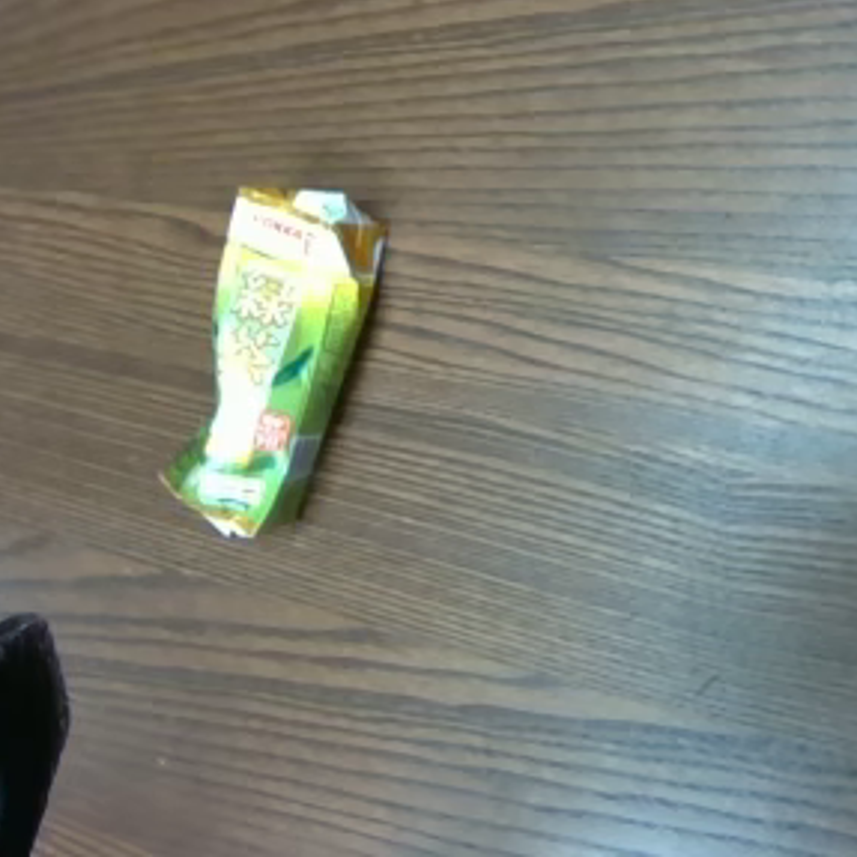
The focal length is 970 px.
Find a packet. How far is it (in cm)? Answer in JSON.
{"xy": [306, 243], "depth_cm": 38.4}
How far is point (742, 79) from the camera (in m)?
0.368
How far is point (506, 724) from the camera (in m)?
0.373
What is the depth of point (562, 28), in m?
0.396
